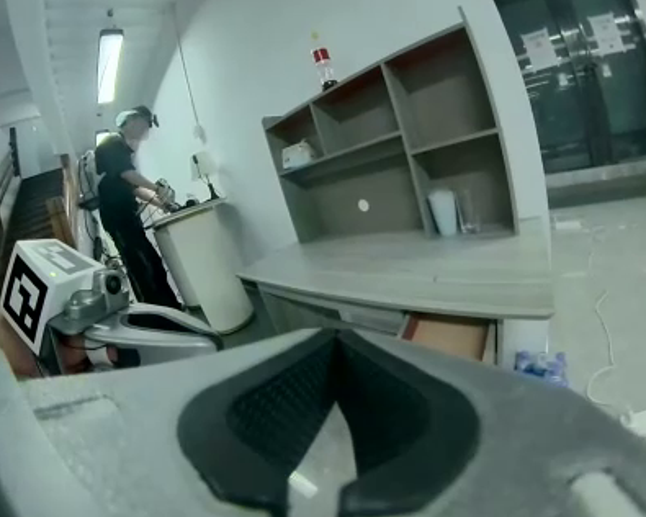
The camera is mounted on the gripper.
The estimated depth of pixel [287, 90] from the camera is 3.1 ft.
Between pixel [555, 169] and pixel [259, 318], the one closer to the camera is pixel [259, 318].
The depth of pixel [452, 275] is 1.6 ft.
